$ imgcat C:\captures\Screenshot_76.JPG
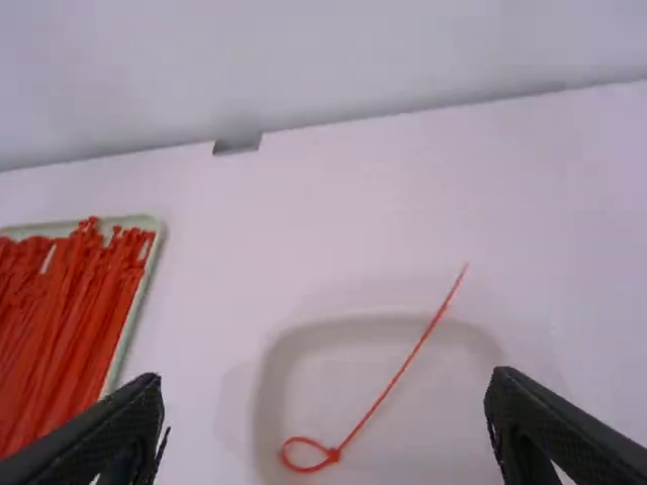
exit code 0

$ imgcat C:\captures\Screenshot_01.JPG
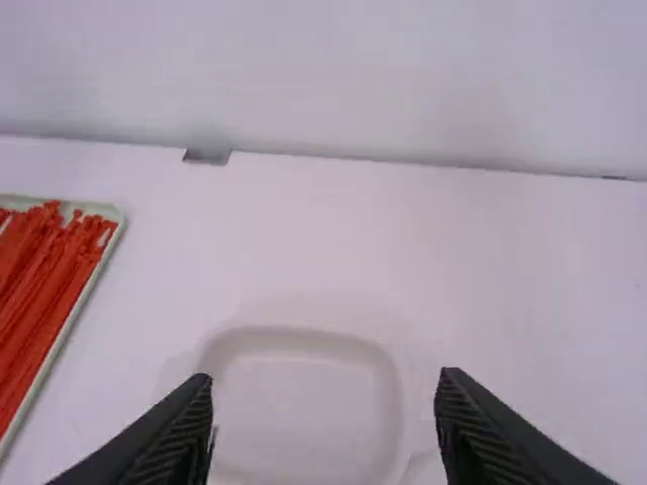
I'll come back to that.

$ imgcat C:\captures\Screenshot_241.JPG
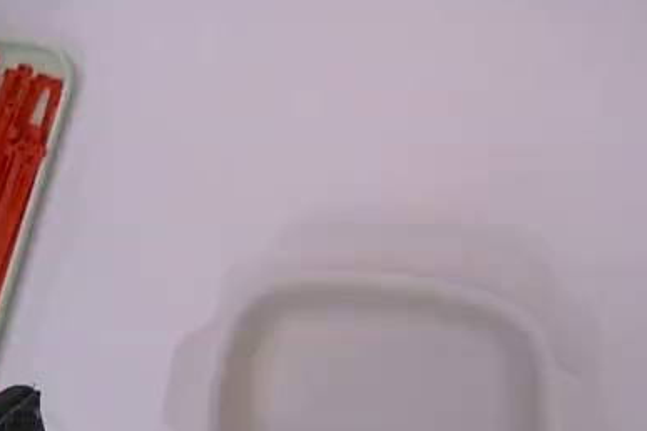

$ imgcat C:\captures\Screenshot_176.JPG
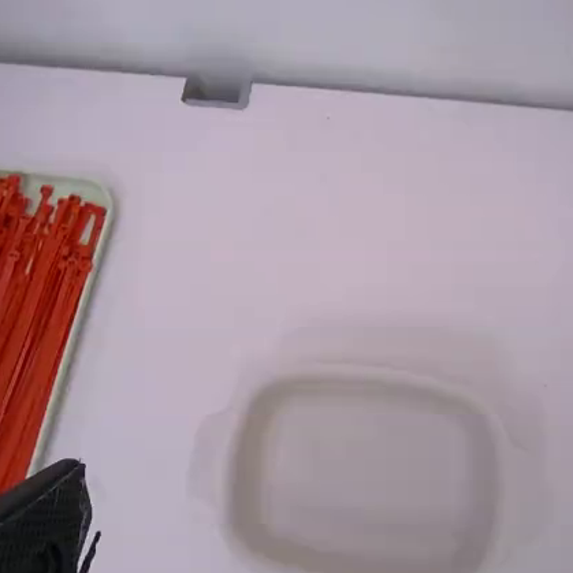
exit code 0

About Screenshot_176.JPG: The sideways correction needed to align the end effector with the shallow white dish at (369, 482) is 1.8 cm to the right.
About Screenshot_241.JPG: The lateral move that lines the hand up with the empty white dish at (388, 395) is 1.8 cm to the right.
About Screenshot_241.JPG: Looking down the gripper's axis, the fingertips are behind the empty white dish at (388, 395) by 23.1 cm.
